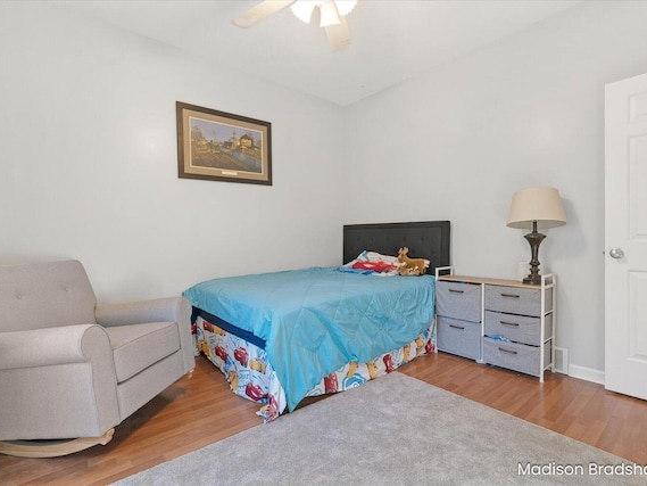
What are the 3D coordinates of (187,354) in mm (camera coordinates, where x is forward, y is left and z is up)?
(2196, 907, -738)

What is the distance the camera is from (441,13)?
2.52 meters

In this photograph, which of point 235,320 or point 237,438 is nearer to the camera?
point 237,438

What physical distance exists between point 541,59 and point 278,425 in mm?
3228

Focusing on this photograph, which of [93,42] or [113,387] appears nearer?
[113,387]

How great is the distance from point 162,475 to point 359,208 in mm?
3304

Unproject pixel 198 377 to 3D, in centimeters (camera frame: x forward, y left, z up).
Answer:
(256, 97, -103)

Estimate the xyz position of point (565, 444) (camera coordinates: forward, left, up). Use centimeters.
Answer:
(170, -118, -99)

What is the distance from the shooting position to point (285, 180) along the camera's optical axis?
376cm

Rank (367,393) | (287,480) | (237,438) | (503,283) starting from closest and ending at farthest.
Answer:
(287,480), (237,438), (367,393), (503,283)

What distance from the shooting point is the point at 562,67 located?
8.49ft

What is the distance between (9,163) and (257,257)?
2.07 metres

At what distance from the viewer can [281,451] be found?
1644 mm

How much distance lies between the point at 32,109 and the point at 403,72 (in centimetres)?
316

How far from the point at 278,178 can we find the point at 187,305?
1878mm

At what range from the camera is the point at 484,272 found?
3.08m

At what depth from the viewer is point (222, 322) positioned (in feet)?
8.24

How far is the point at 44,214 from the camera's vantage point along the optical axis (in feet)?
7.59

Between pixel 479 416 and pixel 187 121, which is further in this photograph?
pixel 187 121

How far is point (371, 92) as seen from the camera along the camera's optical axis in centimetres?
393

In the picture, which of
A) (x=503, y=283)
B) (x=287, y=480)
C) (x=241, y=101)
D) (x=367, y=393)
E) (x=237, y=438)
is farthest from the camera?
(x=241, y=101)

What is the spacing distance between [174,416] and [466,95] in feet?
11.3

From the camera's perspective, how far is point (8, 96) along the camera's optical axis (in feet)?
7.11
